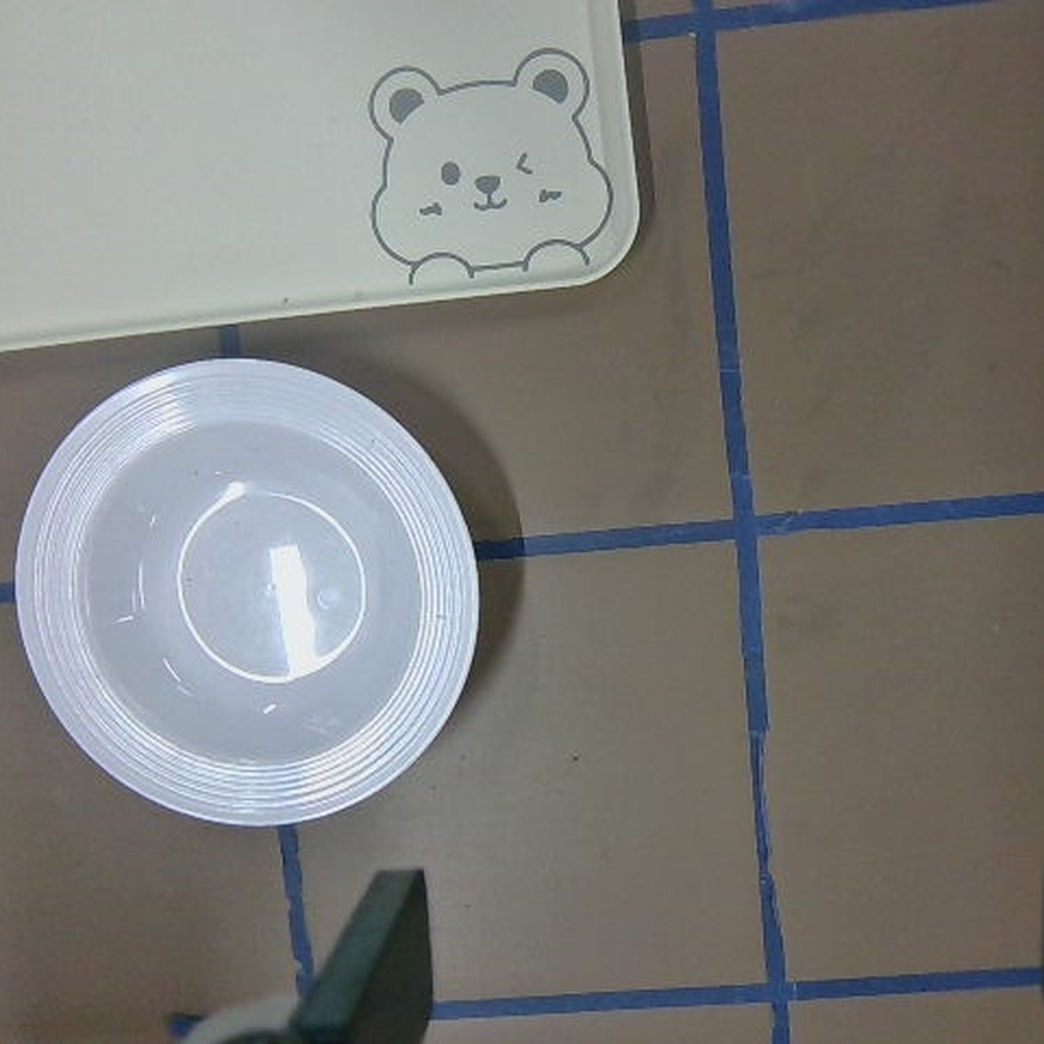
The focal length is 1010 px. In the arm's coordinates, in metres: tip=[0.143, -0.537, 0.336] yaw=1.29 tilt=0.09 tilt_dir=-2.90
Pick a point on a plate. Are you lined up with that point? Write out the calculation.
Plate: at (246, 564)
Spot straight below the gripper: (714, 618)
Offset right in the image ~ -0.232 m
Offset up in the image ~ 0.032 m
Image right, in the arm's axes = (cos(yaw), sin(yaw)) = (cos(1.29), sin(1.29)) = (0.277, 0.961)
Image up, in the arm's axes = (-sin(yaw), cos(yaw)) = (-0.961, 0.277)
Move = offset right * image right + offset up * image up = -0.232 * (0.277, 0.961) + 0.032 * (-0.961, 0.277) = (-0.095, -0.214) m
Target = tip + move = (0.143, -0.537) + (-0.095, -0.214) = (0.048, -0.751) m
Length of the move = sqrt((-0.095)**2 + (-0.214)**2) = 0.234 m
Lined up (within 0.02 m)? 0.234 >= 0.02, so no
